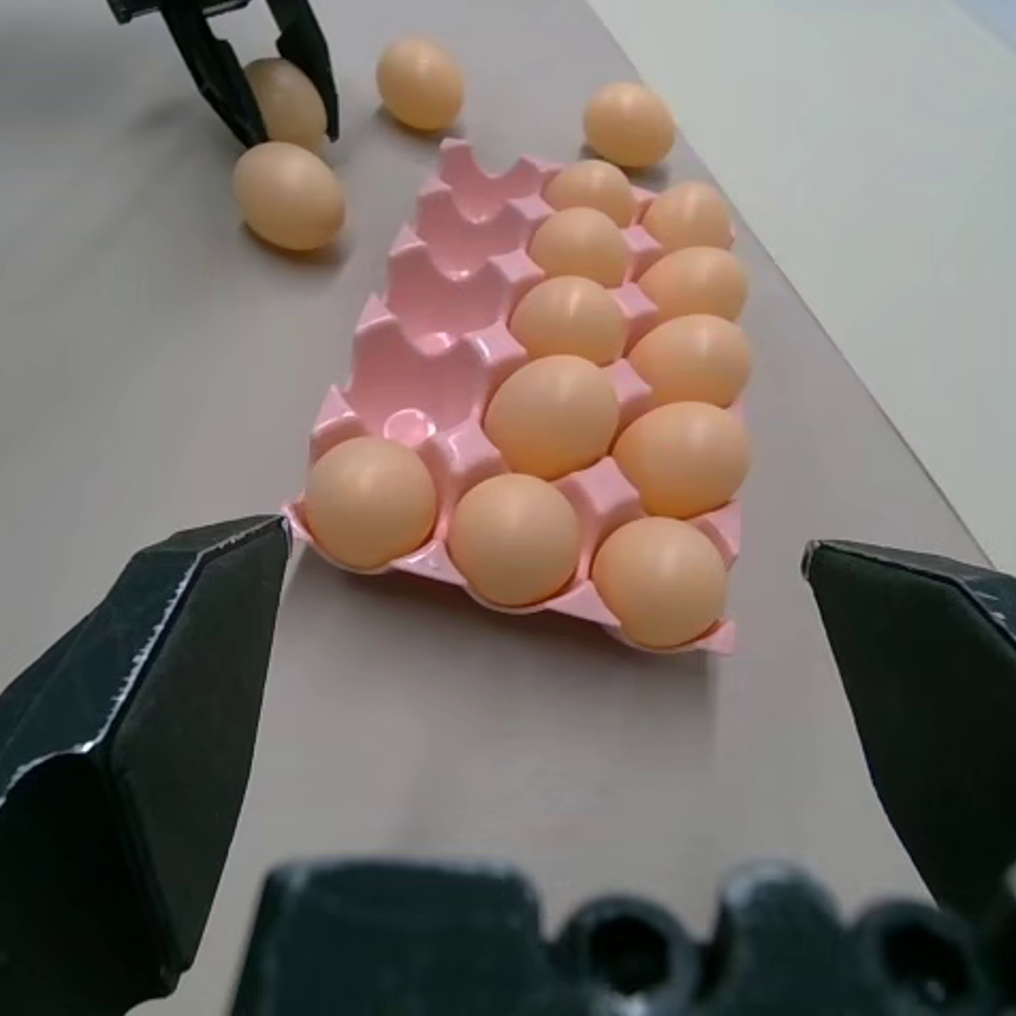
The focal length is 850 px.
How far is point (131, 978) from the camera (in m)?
0.063
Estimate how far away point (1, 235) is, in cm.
31.1
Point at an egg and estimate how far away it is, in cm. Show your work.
Position in the image: (513, 541)
Endpoints: (477, 487), (555, 591)
Size in pixels = √((555 - 477)² + (591 - 487)²) = 130 px
True size ≈ 3.6 cm
Distance = focal length · true size / size in pixels = 850 · 3.6 / 130 = 23.5 cm
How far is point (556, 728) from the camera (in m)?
0.233
